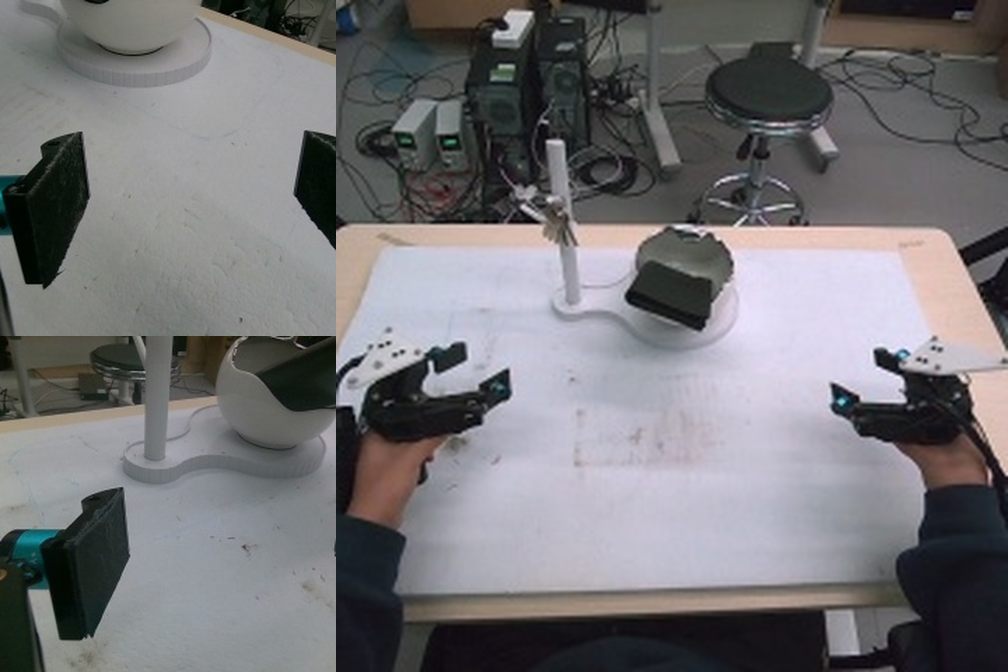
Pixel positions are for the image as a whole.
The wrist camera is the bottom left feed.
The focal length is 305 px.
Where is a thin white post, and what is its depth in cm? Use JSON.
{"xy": [156, 399], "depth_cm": 25.5}
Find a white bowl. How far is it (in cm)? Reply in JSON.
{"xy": [272, 405], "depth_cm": 28.5}
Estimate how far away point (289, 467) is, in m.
0.316
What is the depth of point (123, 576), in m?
0.196
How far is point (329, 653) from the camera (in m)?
0.174
